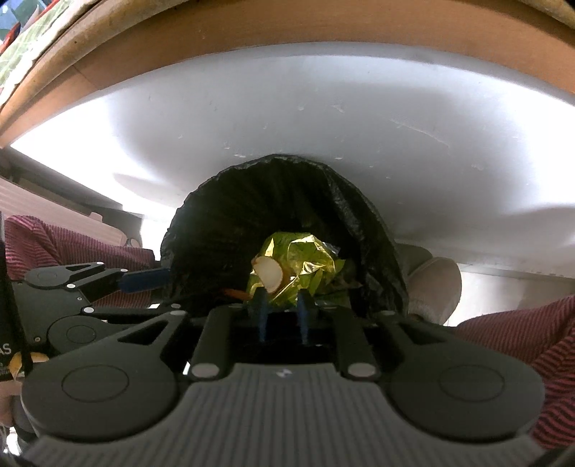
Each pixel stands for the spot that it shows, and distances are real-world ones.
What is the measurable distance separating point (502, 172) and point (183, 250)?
36.6 cm

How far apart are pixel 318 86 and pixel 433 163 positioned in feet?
0.422

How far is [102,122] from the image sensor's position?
0.248m

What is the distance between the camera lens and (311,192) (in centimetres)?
29.1

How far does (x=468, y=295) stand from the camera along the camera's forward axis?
20.25 inches

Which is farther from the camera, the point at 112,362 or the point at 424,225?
the point at 424,225

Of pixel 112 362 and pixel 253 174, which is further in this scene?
pixel 253 174

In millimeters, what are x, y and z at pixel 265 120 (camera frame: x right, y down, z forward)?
(-16, -91, 213)

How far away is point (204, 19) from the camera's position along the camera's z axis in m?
0.093

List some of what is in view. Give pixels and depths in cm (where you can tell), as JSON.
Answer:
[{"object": "black trash bag", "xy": [252, 201], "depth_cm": 33.7}, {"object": "crumpled gold foil wrapper", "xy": [306, 266]}]

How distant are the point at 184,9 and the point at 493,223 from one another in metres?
0.395

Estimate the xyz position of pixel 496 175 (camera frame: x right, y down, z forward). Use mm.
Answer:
(201, -50, 191)

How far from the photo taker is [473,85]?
0.113 metres

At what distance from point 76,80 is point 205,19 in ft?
0.437

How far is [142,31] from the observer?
0.318ft

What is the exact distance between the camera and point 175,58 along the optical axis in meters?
0.124

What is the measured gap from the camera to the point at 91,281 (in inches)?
6.36

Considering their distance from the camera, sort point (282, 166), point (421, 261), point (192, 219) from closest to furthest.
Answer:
point (282, 166), point (192, 219), point (421, 261)
